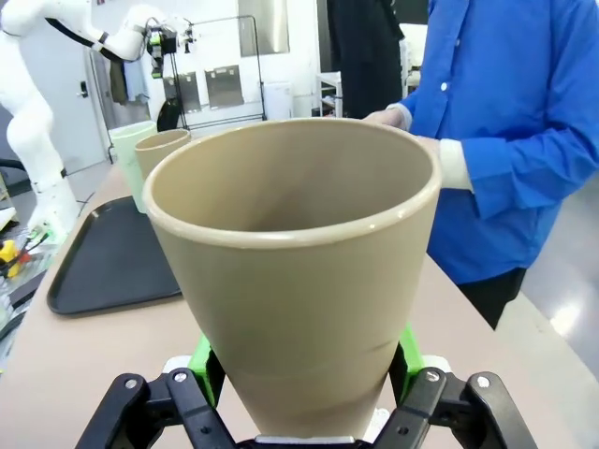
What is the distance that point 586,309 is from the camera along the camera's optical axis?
4.375ft

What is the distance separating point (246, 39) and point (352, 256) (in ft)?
13.954

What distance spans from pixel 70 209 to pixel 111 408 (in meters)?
0.947

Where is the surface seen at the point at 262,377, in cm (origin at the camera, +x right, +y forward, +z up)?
(-1.2, 9.1, -4.1)

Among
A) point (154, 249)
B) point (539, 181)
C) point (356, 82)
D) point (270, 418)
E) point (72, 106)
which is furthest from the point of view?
point (72, 106)

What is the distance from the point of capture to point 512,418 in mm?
69

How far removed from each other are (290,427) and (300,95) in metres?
4.389

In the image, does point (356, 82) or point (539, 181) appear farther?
point (356, 82)

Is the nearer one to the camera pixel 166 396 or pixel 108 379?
pixel 166 396

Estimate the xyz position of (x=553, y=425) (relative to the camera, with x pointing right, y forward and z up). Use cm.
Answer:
(22.5, 21.0, -17.4)

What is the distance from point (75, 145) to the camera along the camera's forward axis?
11.513 feet

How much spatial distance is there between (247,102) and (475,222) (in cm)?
394.9

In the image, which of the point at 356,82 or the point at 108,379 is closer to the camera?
the point at 108,379

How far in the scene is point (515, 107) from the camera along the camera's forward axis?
419mm

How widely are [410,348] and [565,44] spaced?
0.504 meters

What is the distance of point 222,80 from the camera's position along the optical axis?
3744 millimetres

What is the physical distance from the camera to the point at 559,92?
1.177 ft

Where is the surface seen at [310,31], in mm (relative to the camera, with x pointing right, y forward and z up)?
(78, 3726, 2515)

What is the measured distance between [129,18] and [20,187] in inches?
173.35

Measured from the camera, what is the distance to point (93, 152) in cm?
364.5

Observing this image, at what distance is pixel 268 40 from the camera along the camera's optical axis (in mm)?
3645

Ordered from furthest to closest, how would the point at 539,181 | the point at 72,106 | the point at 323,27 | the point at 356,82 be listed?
1. the point at 323,27
2. the point at 72,106
3. the point at 356,82
4. the point at 539,181

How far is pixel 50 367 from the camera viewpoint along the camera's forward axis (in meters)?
0.299
